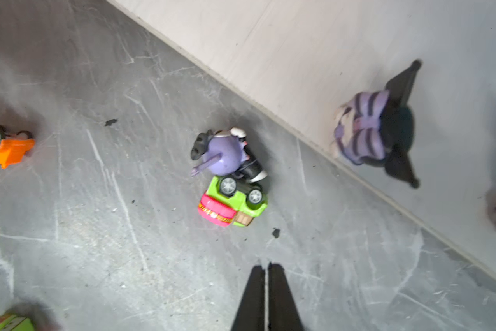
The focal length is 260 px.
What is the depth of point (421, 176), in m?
0.169
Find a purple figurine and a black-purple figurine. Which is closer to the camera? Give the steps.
Purple figurine: pixel (224, 151), depth ≈ 19.2 cm
Black-purple figurine: pixel (374, 131), depth ≈ 11.9 cm
Comparison: 11.9 < 19.2
Answer: black-purple figurine
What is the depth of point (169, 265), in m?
0.218
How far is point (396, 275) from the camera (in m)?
0.229
